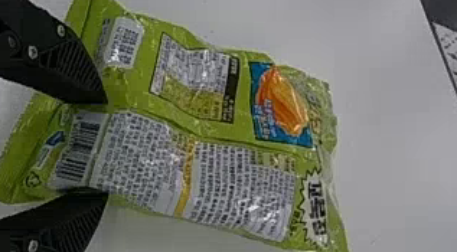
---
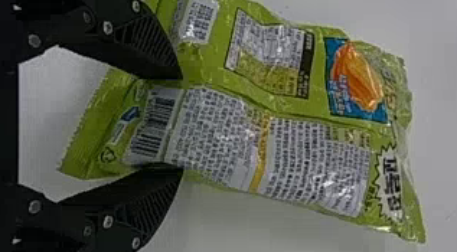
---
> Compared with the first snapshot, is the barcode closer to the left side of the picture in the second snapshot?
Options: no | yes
no
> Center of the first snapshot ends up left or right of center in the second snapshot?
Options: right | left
right
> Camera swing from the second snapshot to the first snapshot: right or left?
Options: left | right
right
